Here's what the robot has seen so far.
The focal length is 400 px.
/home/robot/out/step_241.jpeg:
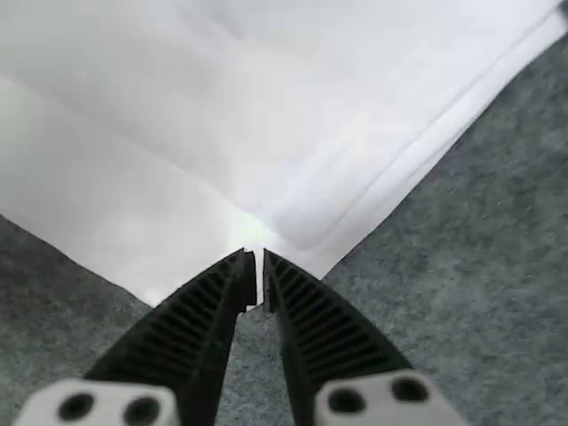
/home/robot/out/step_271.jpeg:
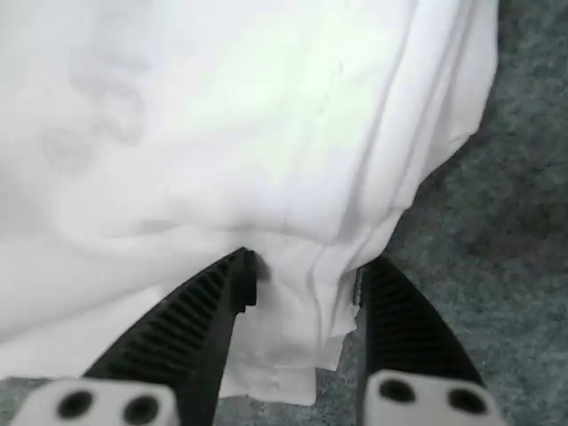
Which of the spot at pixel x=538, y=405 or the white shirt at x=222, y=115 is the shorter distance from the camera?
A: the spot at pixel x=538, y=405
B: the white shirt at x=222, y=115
B
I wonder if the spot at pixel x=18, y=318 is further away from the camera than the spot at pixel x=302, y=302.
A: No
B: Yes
B
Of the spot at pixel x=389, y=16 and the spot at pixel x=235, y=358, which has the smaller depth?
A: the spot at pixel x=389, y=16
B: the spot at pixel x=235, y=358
A
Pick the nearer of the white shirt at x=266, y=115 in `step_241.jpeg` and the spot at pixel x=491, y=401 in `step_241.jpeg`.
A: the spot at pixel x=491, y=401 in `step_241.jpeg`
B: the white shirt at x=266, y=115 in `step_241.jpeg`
B
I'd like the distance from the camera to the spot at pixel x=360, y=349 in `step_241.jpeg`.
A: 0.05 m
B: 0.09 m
B
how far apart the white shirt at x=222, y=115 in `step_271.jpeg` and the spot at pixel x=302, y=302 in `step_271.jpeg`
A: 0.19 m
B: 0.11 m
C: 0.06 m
C
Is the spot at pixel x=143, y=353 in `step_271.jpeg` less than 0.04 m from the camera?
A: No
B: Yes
A
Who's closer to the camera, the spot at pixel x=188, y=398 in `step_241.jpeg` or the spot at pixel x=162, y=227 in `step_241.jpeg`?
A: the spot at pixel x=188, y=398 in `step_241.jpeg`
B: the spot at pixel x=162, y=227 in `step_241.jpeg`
A
